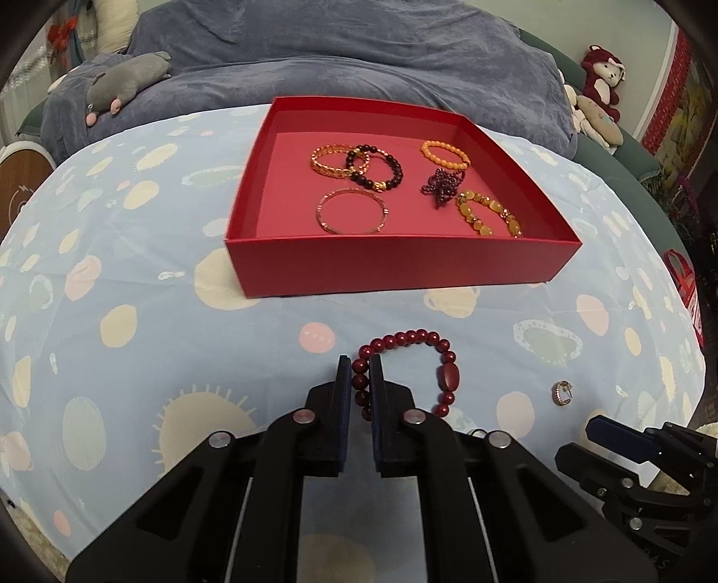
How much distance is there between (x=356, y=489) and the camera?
107 millimetres

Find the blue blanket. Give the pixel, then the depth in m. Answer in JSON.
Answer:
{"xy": [359, 58], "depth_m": 0.835}

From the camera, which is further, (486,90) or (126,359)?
(486,90)

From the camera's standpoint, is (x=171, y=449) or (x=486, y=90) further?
(x=486, y=90)

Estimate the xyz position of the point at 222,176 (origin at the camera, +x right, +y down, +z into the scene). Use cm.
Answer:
(-13.3, -11.2, 22.8)

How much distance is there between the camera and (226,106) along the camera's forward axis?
618 mm

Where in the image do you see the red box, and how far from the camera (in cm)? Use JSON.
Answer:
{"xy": [404, 265], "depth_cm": 15.2}

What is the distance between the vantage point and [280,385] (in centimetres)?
13.2

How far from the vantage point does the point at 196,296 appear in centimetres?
15.3

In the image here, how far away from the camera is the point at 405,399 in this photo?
8.9cm

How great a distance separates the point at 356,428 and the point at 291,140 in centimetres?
29.4

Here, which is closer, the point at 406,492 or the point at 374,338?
the point at 406,492

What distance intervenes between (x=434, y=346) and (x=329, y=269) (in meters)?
0.075

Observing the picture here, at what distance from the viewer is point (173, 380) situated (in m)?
0.122

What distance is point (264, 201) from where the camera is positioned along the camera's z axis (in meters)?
0.207

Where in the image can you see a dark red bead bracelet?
[422, 335]

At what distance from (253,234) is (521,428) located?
0.706ft

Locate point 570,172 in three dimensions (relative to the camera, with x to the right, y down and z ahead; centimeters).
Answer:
(42.1, -23.7, 39.4)

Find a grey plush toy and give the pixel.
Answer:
(128, 85)

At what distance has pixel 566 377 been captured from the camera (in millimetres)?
151

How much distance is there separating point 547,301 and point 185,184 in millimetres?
344
